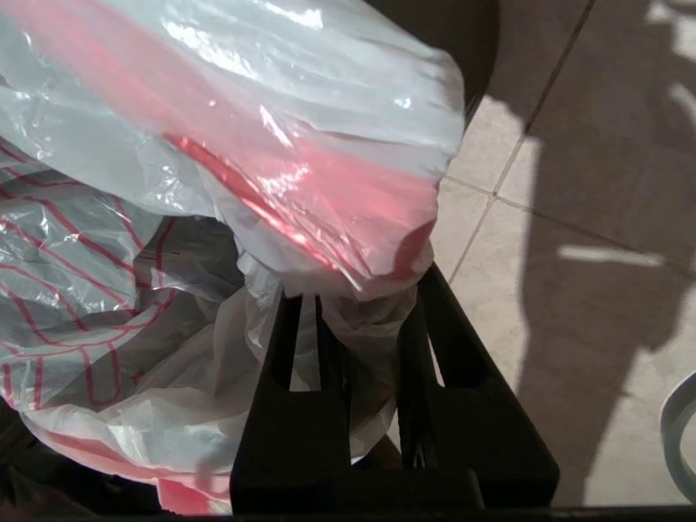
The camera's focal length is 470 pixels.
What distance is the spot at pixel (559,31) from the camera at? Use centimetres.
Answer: The depth of the spot at pixel (559,31) is 29.7 centimetres.
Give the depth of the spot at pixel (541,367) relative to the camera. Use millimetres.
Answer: From the viewpoint of this photo, the spot at pixel (541,367) is 439 millimetres away.
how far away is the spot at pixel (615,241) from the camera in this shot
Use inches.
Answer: The estimated depth of the spot at pixel (615,241) from the camera is 13.9 inches.
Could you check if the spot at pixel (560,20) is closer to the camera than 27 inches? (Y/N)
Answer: Y
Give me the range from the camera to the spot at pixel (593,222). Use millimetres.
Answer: From the lens, the spot at pixel (593,222) is about 352 millimetres away.
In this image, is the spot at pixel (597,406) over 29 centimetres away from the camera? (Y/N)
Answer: Y
